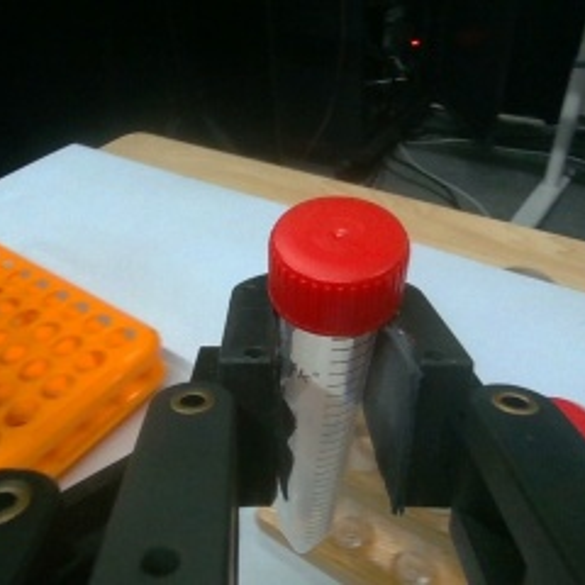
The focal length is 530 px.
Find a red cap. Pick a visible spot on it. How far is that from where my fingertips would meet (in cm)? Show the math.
Where the fingertips would meet: pixel (311, 322), depth ~ 11.2 cm
Red cap: pixel (340, 244), depth ~ 6.6 cm
Ahead = object depth - fingertip depth = 6.6 - 11.2 = -4.6 cm
Right of the fingertips ~ 0.0 cm
Down from the fingertips ~ -1.2 cm
Straight-line distance = sqrt(ahead**2 + right**2 + down**2) = sqrt((-4.6)**2 + 0.0**2 + (-1.2)**2) = 4.8 cm
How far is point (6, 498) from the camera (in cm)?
5.7
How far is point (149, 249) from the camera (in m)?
0.469
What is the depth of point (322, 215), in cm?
7.0
